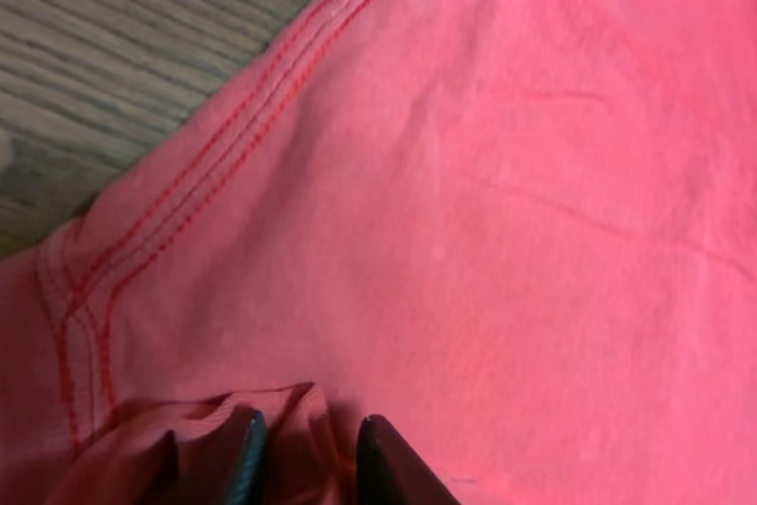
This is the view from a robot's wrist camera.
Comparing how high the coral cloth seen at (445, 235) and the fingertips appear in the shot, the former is higher.
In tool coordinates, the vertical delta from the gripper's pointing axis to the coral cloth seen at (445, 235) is 0.02 m up.
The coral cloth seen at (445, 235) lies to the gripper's right.
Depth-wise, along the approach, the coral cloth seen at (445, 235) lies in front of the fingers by 0.05 m.
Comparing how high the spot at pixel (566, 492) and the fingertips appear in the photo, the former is lower.
